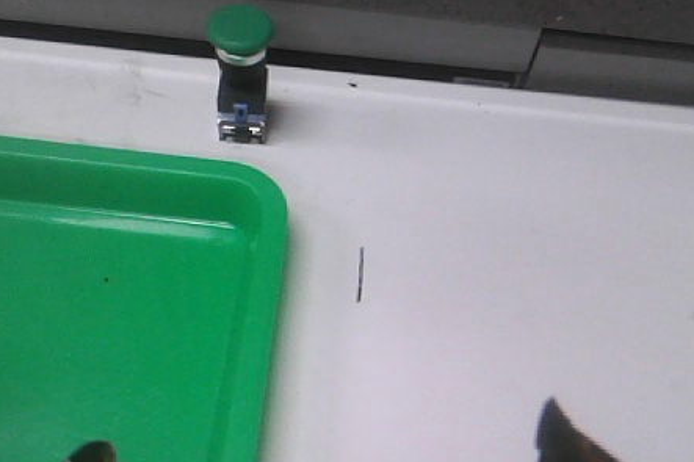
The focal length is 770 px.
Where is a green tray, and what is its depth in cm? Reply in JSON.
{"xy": [30, 299], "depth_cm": 40.7}
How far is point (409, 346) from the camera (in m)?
0.409
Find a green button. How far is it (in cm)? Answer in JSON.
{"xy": [238, 28], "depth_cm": 43.4}
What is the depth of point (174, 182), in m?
0.430
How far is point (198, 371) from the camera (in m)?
0.390
